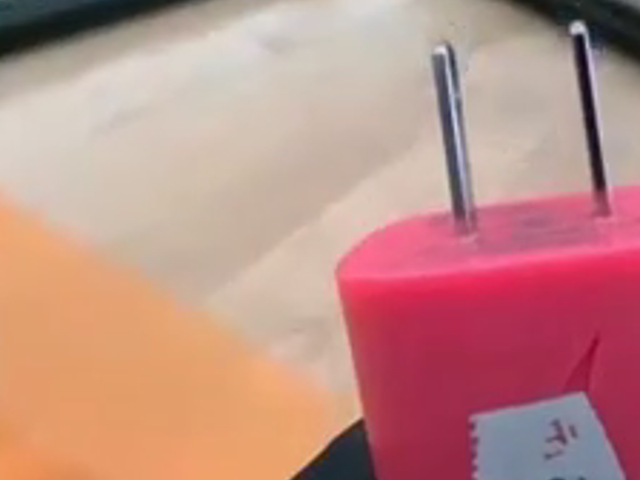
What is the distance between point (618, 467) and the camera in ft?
0.24

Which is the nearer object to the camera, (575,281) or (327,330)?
(575,281)

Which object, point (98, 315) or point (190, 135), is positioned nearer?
point (98, 315)

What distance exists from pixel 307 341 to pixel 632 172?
25.0 cm

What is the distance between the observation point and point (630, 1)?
26.84 inches

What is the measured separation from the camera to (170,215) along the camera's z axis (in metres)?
0.38

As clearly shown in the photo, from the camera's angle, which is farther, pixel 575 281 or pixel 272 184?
pixel 272 184

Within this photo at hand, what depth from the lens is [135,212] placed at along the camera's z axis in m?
0.37

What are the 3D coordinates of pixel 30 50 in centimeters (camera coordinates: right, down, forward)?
(-13.0, -8.7, 45.4)

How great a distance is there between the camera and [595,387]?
0.07 m

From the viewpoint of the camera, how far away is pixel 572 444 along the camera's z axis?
0.07m

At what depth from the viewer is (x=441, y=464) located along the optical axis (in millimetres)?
75

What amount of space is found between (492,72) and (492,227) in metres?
0.49

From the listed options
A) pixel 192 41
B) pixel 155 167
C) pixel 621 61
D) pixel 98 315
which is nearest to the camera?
pixel 98 315

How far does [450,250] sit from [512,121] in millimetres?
449

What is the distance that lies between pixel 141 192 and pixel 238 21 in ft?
0.59

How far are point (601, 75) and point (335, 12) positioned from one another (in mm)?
178

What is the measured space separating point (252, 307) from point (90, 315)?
0.303ft

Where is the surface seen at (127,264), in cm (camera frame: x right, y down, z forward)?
(-6.7, 0.9, 34.7)

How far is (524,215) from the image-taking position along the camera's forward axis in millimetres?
85

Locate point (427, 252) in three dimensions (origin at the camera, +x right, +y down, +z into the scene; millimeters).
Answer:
(9, 1, 78)

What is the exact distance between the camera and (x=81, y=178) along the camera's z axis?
0.38m

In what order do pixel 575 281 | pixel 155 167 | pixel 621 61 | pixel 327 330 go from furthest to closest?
pixel 621 61
pixel 155 167
pixel 327 330
pixel 575 281
